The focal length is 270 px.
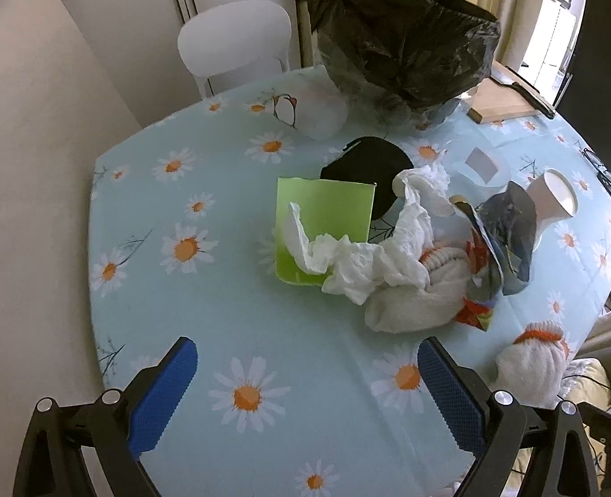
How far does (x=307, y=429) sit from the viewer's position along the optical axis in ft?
0.594

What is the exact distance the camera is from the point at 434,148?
12.36 inches

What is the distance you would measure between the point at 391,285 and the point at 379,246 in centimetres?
3.0

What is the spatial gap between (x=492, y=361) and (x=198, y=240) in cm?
31.0

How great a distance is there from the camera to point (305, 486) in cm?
15.6

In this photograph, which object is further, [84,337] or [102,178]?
[102,178]

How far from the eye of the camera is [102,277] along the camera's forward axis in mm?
252

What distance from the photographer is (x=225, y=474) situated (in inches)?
6.37

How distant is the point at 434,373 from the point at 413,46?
266mm

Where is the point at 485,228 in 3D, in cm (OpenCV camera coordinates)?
(14.1, -1.8, 18.2)

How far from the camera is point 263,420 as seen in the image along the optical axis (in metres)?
0.186

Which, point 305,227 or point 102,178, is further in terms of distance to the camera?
point 102,178

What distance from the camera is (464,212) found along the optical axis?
0.194 meters

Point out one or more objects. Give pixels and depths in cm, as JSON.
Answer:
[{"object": "black mask", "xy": [365, 169], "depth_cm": 23.0}, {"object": "daisy tablecloth", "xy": [182, 250], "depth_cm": 26.1}, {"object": "black bag", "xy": [400, 49], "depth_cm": 19.6}, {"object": "white chair", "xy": [236, 40], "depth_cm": 74.8}, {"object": "green tissue pack", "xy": [323, 223], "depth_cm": 20.3}]

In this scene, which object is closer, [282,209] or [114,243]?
[282,209]

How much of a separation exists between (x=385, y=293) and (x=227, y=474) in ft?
0.655

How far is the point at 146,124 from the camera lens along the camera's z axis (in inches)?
44.59

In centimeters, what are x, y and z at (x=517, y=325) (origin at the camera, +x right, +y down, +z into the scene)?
(21.2, 7.3, 20.4)
